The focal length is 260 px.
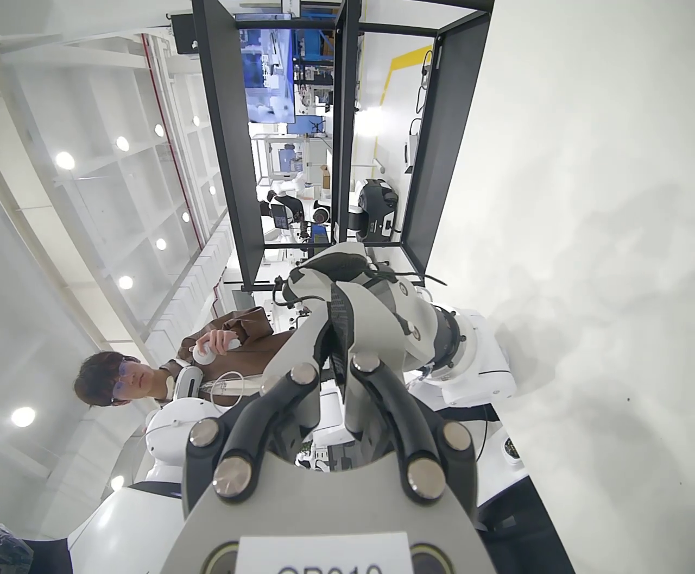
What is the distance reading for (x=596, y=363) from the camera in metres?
0.21

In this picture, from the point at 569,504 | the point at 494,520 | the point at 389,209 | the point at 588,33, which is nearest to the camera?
the point at 588,33

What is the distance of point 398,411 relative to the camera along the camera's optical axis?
0.07 metres

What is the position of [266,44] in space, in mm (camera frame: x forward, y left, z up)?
(2129, 673, 1987)

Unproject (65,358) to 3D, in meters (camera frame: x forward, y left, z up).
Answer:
(2.461, 2.849, -0.821)

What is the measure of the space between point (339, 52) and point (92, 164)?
3.53 m

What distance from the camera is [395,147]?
197.4 centimetres

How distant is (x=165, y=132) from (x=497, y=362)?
17.039ft

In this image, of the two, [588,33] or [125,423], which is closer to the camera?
[588,33]

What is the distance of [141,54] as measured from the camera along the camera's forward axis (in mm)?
3329

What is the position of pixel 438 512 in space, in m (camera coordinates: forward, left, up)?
(0.052, -0.019, -0.048)

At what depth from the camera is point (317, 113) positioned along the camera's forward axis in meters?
3.11

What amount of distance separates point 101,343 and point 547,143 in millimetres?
4037

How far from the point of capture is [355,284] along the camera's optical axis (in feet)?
0.37

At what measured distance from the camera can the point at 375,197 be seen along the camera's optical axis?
205.5 centimetres

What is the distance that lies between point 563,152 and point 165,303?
4.53 m

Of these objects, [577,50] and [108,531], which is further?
[108,531]

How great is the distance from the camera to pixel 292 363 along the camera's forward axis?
0.09 m

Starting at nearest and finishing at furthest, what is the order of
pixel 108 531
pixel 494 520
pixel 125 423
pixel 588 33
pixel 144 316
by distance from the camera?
pixel 588 33, pixel 108 531, pixel 494 520, pixel 125 423, pixel 144 316

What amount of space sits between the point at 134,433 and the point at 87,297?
1754mm

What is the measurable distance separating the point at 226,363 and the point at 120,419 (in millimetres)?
3335

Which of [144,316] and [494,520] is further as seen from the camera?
[144,316]

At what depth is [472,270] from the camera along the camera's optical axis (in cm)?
38.7
